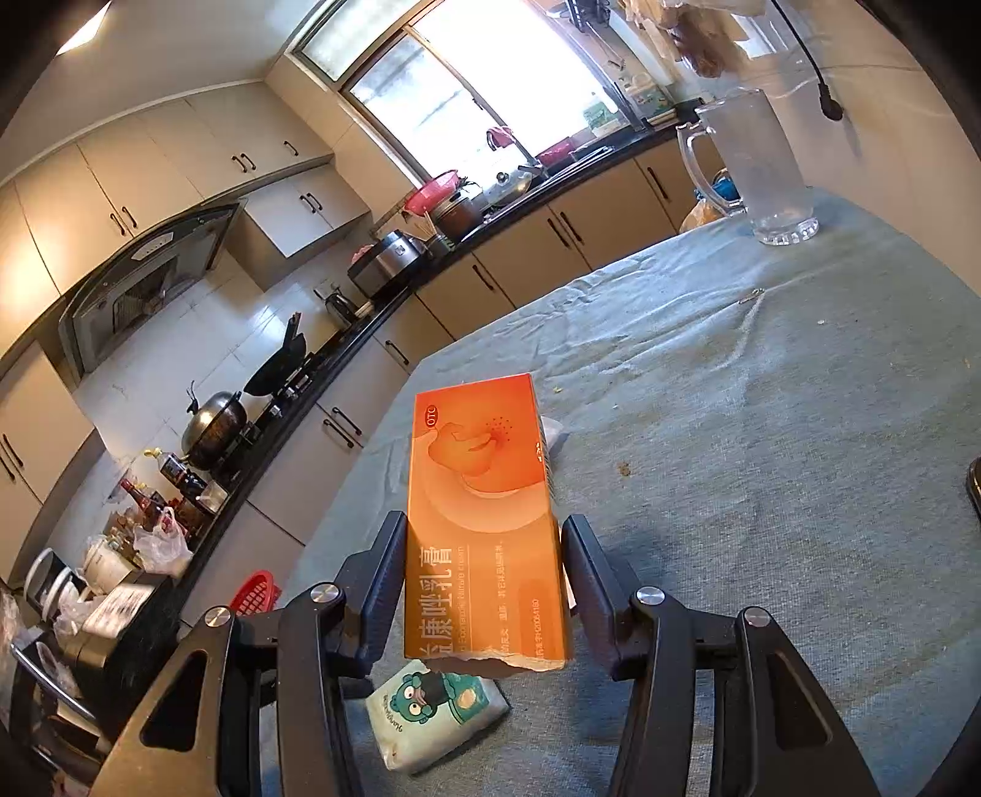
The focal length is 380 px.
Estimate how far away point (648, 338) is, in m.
0.29
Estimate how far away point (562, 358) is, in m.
0.36
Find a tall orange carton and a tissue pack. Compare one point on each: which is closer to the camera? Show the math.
Tall orange carton: at (485, 515), depth ≈ 11.4 cm
Tissue pack: at (436, 718), depth ≈ 14.4 cm
Comparison: 11.4 < 14.4
Answer: tall orange carton
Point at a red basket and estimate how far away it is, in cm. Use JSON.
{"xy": [255, 592], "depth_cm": 46.7}
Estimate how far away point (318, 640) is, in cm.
6.2
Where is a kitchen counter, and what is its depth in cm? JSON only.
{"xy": [344, 344], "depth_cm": 128.8}
